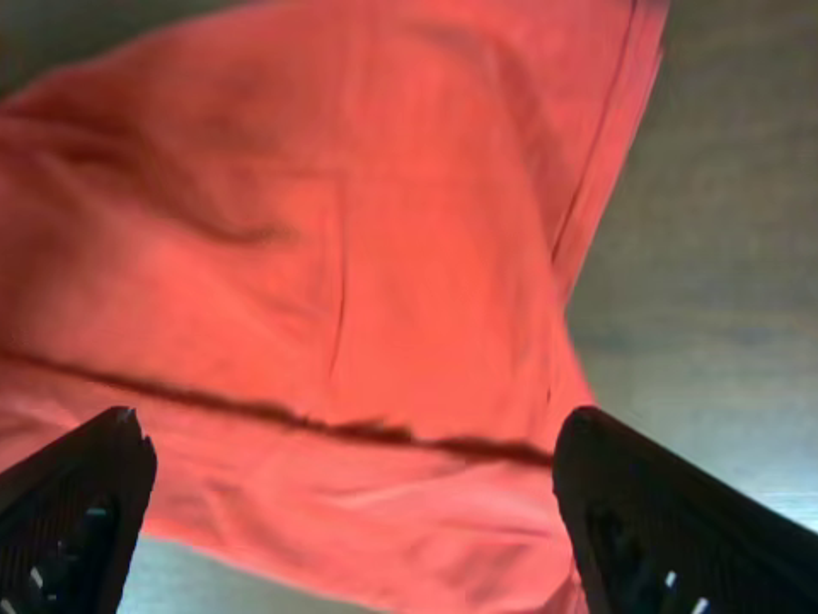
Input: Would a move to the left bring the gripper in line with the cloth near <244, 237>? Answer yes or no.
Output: yes
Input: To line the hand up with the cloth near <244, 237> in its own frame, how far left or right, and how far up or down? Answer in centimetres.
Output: 6.3 centimetres to the left, 2.6 centimetres down
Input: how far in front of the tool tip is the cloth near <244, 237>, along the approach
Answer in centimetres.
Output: about 23.5 centimetres
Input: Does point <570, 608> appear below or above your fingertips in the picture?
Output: below
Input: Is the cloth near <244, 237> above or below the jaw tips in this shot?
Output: above
